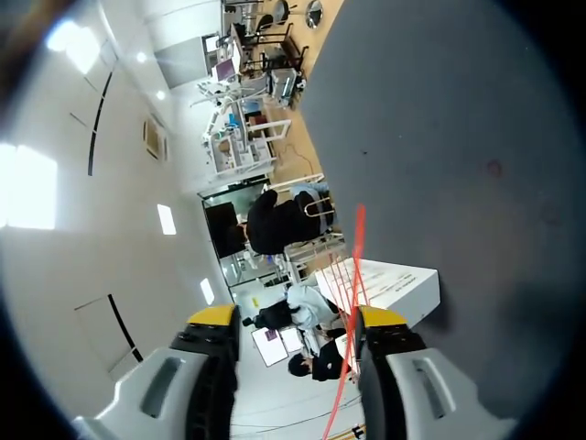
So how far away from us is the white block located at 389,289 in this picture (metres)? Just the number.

0.244

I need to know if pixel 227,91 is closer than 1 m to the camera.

no

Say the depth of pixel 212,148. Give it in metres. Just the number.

4.235

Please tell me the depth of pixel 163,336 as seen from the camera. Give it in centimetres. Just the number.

178.9

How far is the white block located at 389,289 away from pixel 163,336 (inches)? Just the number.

112.3

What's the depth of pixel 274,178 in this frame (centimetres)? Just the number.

529.0

